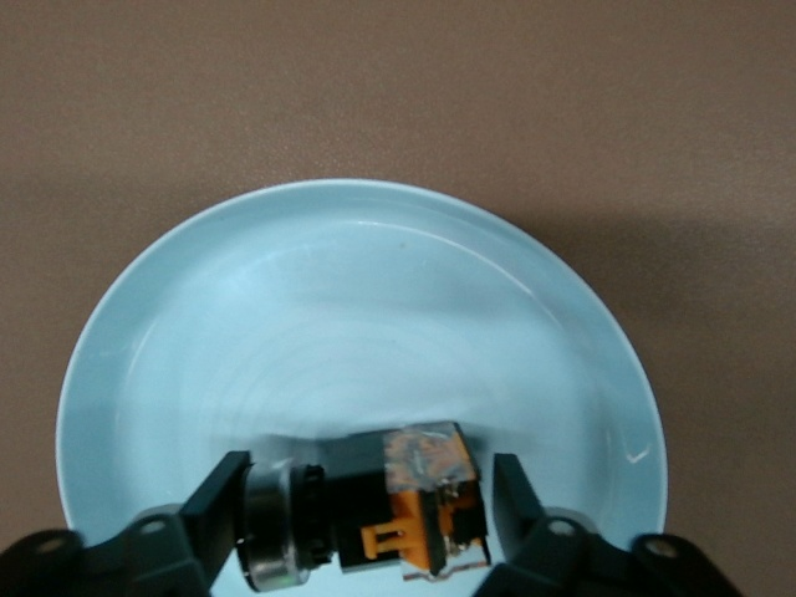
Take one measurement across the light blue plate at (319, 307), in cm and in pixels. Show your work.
Actual size ≈ 16.4 cm
Edge pixels: (71, 360), (639, 364)
Size in the image = √((639 - 71)² + (364 - 360)²) = 568 px
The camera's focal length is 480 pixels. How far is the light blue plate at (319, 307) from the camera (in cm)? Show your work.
Depth = focal length × actual size / size in the image = 480 × 16.4 / 568 = 13.9 cm
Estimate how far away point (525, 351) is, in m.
0.145
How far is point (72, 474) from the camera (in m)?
0.151
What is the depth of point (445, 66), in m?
0.140
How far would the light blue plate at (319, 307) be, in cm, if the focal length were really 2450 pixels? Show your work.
Depth = focal length × actual size / size in the image = 2450 × 16.4 / 568 = 70.7 cm
